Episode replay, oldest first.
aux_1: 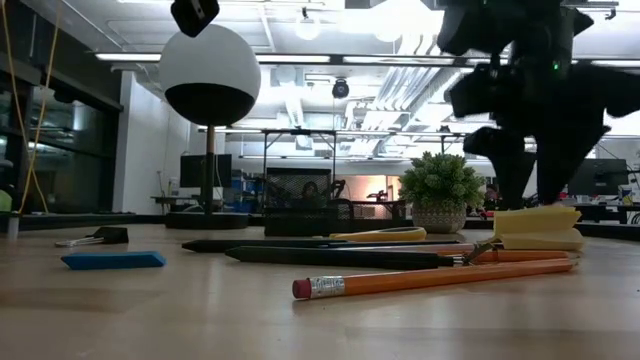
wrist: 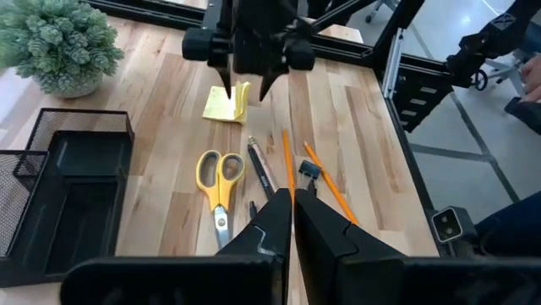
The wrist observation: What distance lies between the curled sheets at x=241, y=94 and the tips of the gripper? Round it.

42 cm

